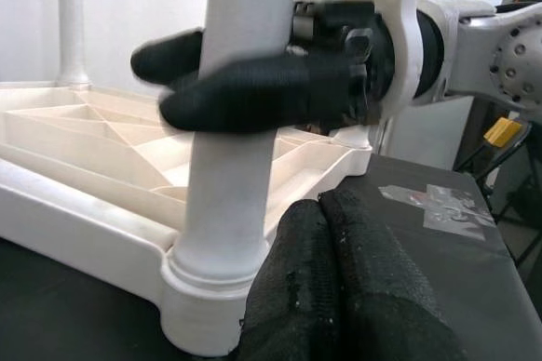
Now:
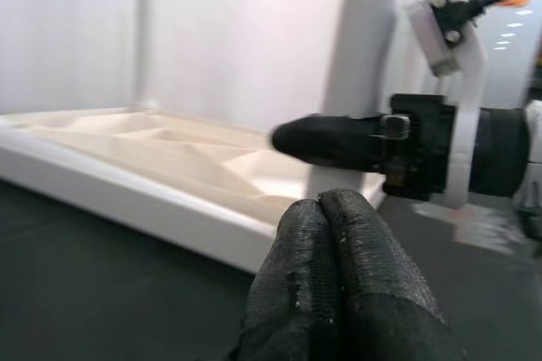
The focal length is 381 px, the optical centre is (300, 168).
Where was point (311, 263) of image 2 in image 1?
on the gripper
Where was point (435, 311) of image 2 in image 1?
on the gripper
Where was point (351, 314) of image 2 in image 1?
on the gripper
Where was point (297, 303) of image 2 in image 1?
on the gripper
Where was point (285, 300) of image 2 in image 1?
on the gripper
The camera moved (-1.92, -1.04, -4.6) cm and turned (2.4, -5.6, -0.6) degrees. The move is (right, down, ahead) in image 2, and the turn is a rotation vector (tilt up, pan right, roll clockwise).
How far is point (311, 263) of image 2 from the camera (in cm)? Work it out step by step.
Same point in image 1: it moves with the camera, so can't triangulate
Depth ≈ 6.6 cm
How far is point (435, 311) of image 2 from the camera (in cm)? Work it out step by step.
Same point in image 1: it moves with the camera, so can't triangulate
Depth ≈ 6.0 cm
